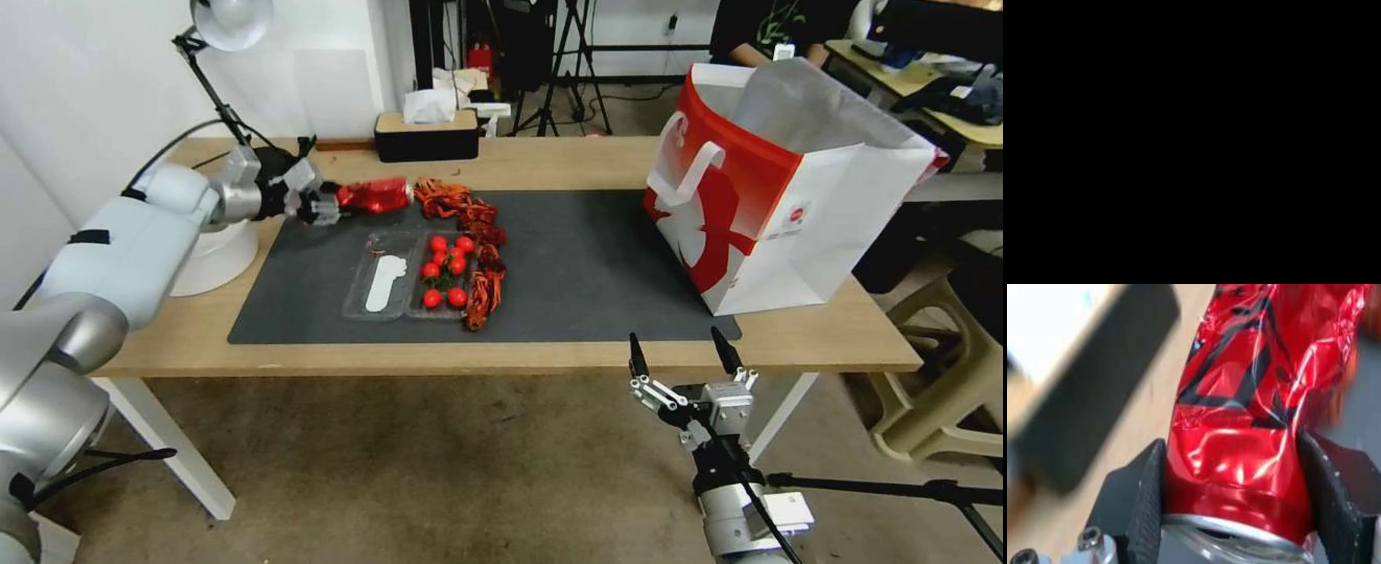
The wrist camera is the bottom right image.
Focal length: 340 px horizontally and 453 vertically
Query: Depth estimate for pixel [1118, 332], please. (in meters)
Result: 0.38 meters
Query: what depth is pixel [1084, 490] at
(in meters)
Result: 0.35 meters
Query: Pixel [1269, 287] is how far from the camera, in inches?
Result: 5 inches
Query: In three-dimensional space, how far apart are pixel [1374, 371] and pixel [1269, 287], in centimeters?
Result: 17 centimeters
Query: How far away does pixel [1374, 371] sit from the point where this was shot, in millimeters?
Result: 260 millimeters
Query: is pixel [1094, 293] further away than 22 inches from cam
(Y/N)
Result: N
